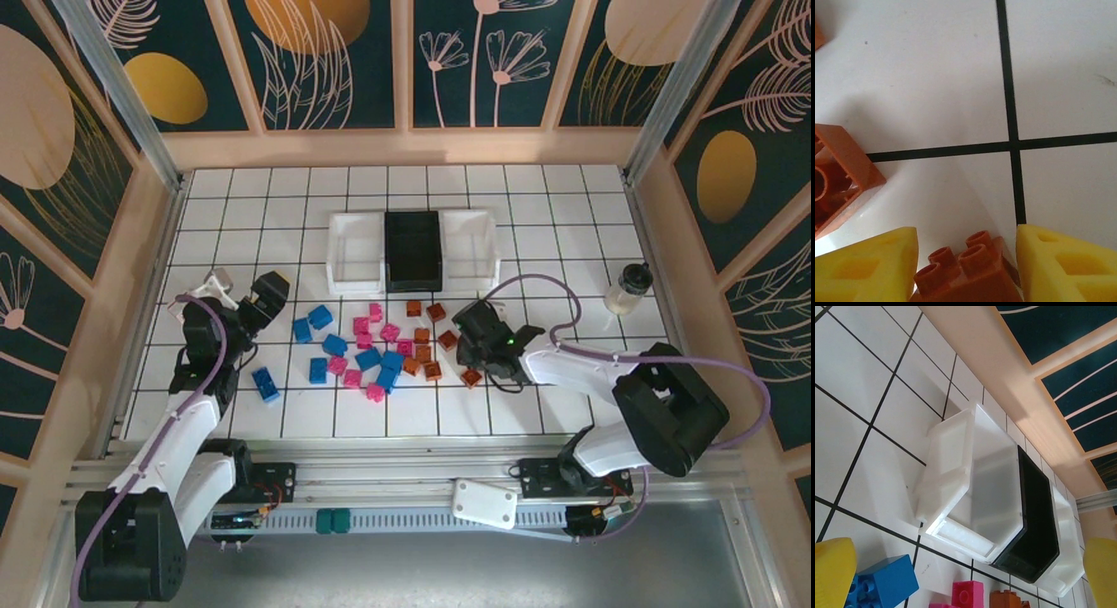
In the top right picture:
How far is the upturned brick at pixel column 818, row 179 laterally from where the fingertips are (centimeters)?
Left 5.9 centimeters
What is the separation between the fingertips and the orange brick at pixel column 965, row 275 (centimeters)?
Approximately 1.3 centimeters
What's the forward offset of the upturned brick at pixel column 818, row 179 from the fingertips along the tool axis (centimeters)?
Approximately 2.0 centimeters
Going by the picture from the wrist, should the gripper shift up or shift down to point at the upturned brick at pixel column 818, row 179?
Up
